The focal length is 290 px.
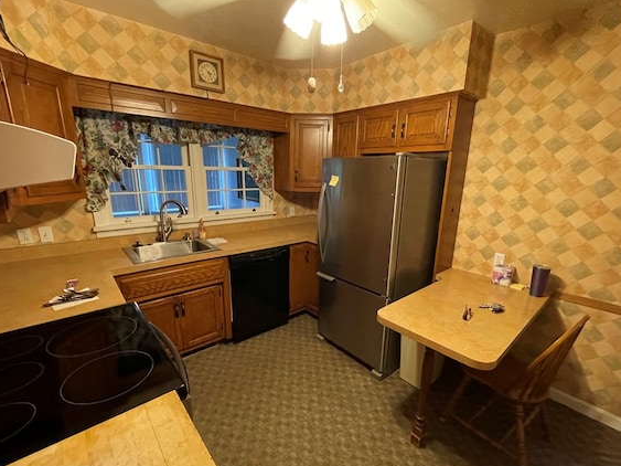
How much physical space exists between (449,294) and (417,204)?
66 cm

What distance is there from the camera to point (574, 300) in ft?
6.24

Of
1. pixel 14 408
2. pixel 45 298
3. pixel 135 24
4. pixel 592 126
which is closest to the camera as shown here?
pixel 14 408

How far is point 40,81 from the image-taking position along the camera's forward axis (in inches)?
67.5

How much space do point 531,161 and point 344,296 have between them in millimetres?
1646

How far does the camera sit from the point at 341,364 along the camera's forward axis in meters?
2.39

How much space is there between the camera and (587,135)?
180 cm

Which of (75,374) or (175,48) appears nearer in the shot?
(75,374)

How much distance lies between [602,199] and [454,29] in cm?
142

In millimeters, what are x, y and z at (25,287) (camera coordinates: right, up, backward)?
(-1561, -303, -1614)

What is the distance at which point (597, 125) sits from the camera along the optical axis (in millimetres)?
1766

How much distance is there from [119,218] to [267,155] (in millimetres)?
1517

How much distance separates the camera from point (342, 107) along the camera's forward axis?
9.47 ft

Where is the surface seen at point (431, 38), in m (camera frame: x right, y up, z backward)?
(0.86, 1.37, -2.13)

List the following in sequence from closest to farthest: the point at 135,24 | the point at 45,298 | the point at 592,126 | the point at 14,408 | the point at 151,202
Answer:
the point at 14,408
the point at 45,298
the point at 592,126
the point at 135,24
the point at 151,202

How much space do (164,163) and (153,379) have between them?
2.20 m

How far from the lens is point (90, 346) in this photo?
3.73 feet

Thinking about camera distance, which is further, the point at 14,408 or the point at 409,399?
the point at 409,399

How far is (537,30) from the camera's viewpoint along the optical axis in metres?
1.92

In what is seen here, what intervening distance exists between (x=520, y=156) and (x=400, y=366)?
174 cm

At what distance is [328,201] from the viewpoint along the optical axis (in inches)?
97.2

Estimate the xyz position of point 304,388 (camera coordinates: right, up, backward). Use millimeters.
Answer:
(-39, -1138, -2111)

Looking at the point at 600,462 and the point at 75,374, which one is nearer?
the point at 75,374
